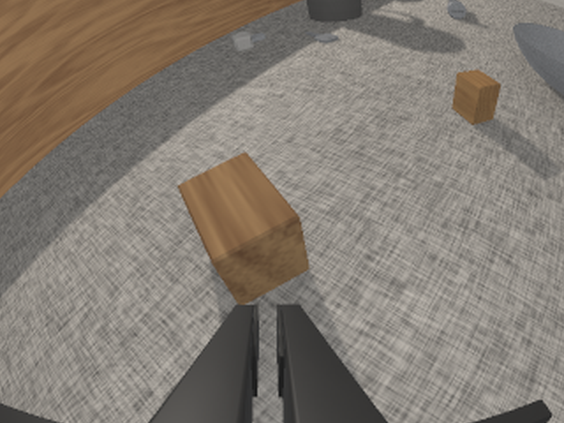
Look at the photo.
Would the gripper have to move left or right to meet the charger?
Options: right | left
left
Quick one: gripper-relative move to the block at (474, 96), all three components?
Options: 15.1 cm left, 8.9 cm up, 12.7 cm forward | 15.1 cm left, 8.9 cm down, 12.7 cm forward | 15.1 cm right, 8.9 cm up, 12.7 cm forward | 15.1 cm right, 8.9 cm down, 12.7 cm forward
15.1 cm right, 8.9 cm up, 12.7 cm forward
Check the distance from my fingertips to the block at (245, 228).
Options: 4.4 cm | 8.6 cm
4.4 cm
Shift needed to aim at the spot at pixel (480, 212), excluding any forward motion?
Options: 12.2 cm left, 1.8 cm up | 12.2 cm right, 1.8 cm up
12.2 cm right, 1.8 cm up
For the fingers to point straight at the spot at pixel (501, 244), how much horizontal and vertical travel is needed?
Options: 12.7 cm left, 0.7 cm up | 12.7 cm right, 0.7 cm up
12.7 cm right, 0.7 cm up
